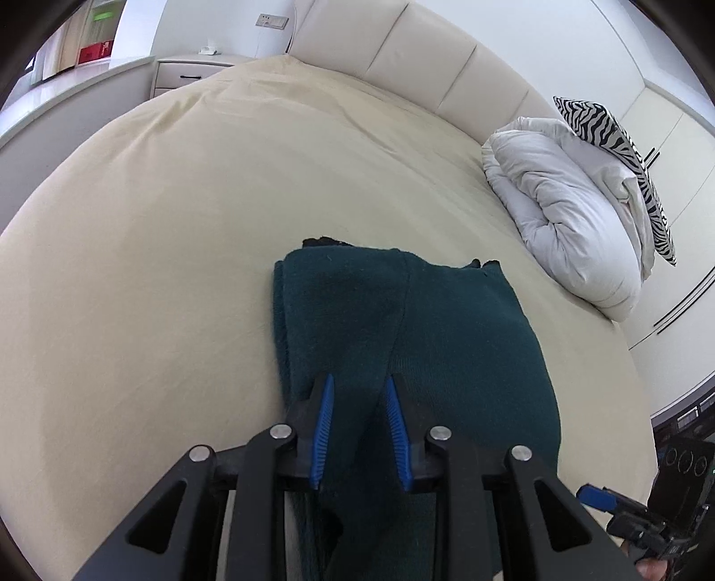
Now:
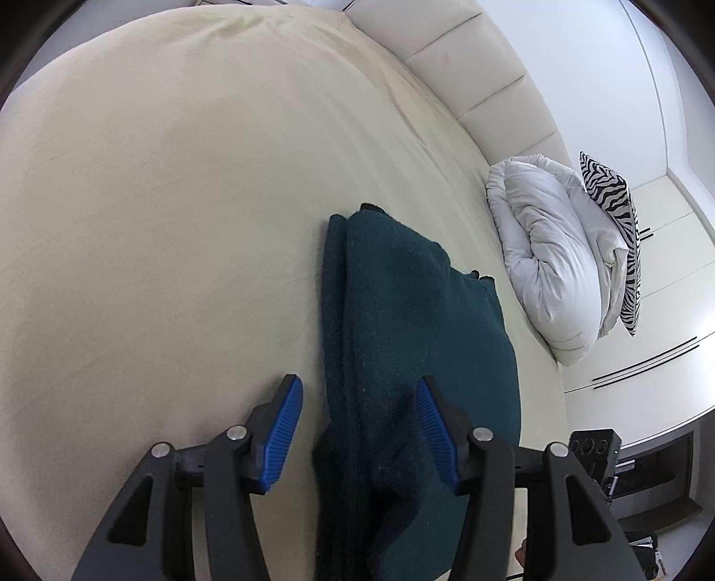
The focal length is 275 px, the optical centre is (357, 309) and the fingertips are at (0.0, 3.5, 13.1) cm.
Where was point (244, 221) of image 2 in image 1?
[195, 295]
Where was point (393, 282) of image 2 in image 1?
[330, 311]
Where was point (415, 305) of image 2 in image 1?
[364, 325]
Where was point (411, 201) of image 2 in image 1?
[377, 212]
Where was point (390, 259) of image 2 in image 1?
[324, 288]
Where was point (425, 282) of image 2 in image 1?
[375, 298]
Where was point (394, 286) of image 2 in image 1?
[333, 314]
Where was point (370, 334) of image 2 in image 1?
[301, 370]
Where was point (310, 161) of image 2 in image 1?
[252, 218]
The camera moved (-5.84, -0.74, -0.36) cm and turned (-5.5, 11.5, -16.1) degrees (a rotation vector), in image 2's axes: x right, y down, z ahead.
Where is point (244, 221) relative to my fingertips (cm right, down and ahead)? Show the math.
In image 1: (195, 295)
Lens distortion: too large to triangulate
Estimated depth ~ 12.4 cm
Right of the camera ~ -5.6 cm
Down from the camera ~ -4.4 cm
Offset = (right, down, depth) - fingertips = (-5.6, -4.4, 12.4) - (0.0, 3.5, 13.1) = (-5.6, -7.9, -0.7) cm
If I closed now, would that point be between the fingertips? no
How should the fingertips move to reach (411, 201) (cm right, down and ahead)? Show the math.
In image 1: (377, 212)
Lens distortion: small
Corrected for the turn = (377, 212) rotated by (5.5, -11.5, 16.1) degrees = (353, 184)
Parallax in x = 353 - 411 = -58 px
Pixels from centre = 353 - 357 = -4 px
Depth = (focal length * move right - pixels from centre * move ahead) / parallax = (275 * (-5.84) - (-4) * (-0.36)) / (-58) = (-1606 - 1.44) / (-58) = -1607.44 / (-58) = 27.7 cm
Right of the camera ~ 5.9 cm
Down from the camera ~ -11.7 cm
Offset = (right, down, depth) - fingertips = (5.9, -11.7, 27.7) - (0.0, 3.5, 13.1) = (5.9, -15.2, 14.6) cm
If I closed now, would that point be between the fingertips? no
